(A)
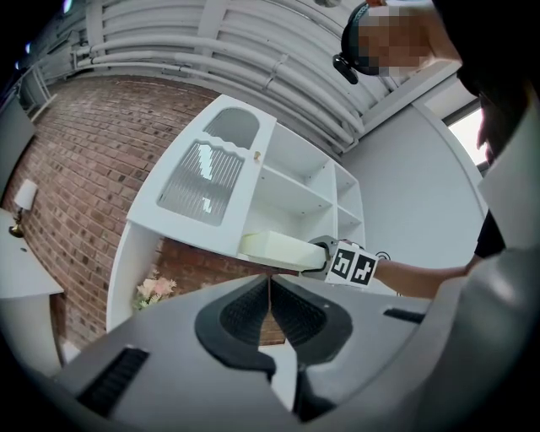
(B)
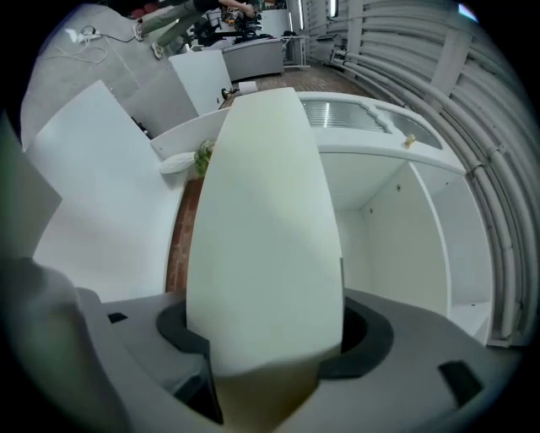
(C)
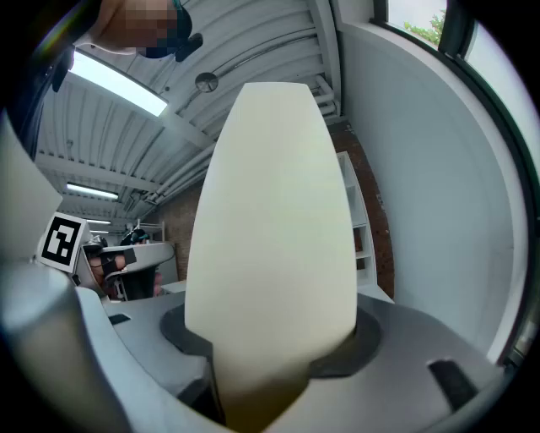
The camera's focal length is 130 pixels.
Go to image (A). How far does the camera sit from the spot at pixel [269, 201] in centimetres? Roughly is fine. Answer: 68
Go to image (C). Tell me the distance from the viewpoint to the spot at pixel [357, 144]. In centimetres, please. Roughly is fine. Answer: 125
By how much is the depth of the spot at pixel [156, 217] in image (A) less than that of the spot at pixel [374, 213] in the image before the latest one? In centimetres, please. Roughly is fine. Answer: 6
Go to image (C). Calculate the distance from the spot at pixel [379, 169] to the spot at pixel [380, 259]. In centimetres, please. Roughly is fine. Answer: 91
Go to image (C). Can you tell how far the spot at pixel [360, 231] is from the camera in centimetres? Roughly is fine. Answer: 105
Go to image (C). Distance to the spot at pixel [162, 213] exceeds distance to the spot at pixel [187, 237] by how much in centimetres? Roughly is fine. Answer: 58
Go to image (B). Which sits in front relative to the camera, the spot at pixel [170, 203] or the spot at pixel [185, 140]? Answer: spot at pixel [185, 140]
